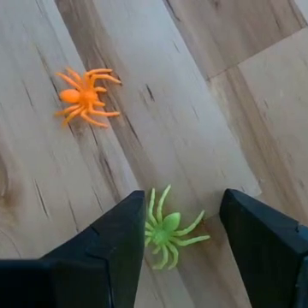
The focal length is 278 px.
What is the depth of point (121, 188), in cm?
9.7
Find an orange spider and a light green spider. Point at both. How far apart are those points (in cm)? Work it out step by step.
Orange spider: pixel (86, 97), depth ≈ 9.8 cm
Light green spider: pixel (168, 231), depth ≈ 9.4 cm
Gap across the image ≈ 5.5 cm
Depth gap = 9.8 - 9.4 = 0.4 cm
Distance = √(gap across the image² + depth gap²) = √(5.5² + 0.4²) = 5.5 cm
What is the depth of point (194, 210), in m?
0.092
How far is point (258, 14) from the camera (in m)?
0.086
